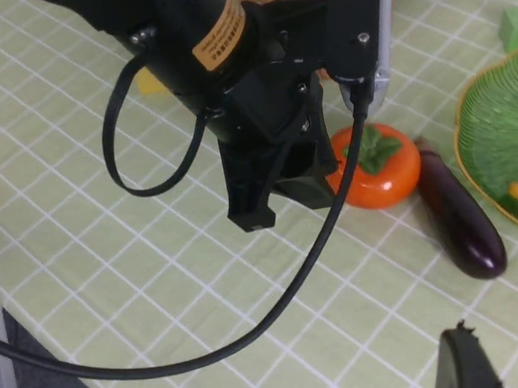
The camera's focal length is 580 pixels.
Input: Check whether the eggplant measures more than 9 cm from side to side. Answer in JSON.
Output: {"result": false}
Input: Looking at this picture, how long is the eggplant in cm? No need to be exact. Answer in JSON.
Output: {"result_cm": 12}
